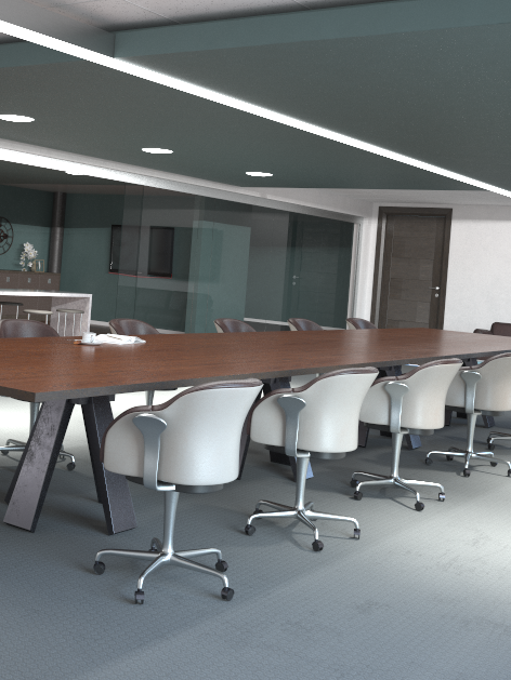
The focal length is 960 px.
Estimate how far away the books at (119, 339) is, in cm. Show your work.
Edge pixels: (94, 338), (144, 340)
True size ≈ 26.6 cm
Size in the image = √((144 − 94)² + (340 − 338)²) = 50 px
Depth = focal length × true size / size in the image = 960 × 26.6 / 50 = 510.7 cm
